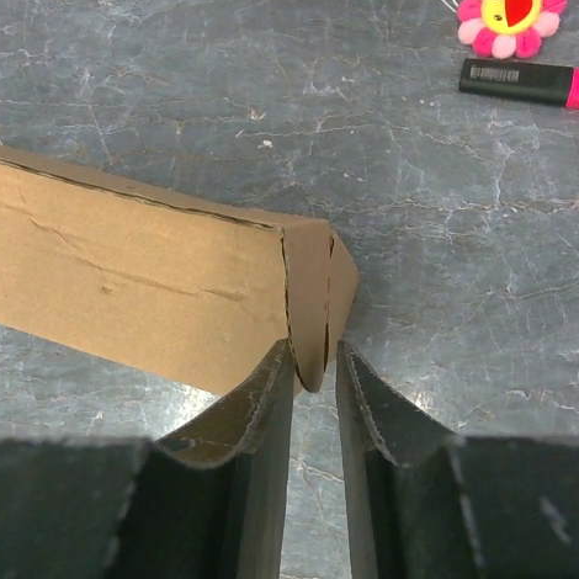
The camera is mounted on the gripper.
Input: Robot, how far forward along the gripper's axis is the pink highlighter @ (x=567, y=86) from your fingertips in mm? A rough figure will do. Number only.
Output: 228
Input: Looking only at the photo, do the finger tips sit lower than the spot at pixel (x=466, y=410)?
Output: No
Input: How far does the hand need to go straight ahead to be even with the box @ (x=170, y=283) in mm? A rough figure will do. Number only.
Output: 23
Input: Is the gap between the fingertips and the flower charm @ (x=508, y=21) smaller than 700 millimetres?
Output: Yes
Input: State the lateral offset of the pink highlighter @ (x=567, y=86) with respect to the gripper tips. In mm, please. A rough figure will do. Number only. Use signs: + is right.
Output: 170
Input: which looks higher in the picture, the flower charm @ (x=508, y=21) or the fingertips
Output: The flower charm @ (x=508, y=21)
